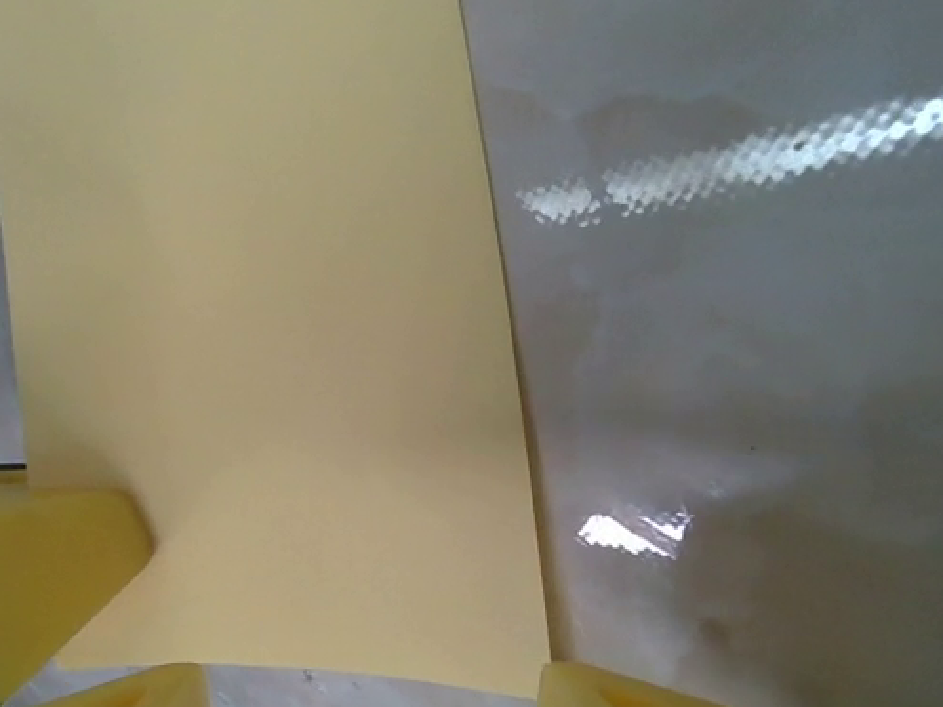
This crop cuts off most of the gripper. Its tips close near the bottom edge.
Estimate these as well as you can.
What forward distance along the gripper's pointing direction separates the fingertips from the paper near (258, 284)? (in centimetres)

5.9

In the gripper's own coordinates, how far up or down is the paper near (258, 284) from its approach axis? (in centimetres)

up by 3.6

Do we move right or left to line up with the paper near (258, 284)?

left

